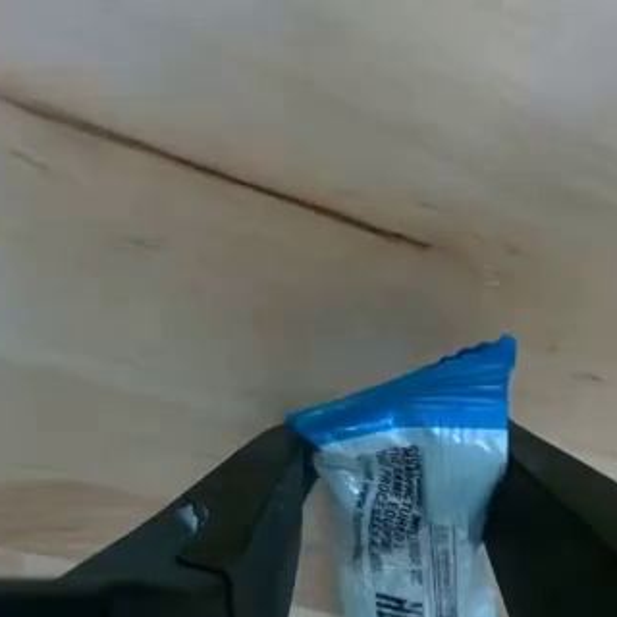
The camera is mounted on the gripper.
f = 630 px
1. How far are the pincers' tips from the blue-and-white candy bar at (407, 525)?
0.018 m
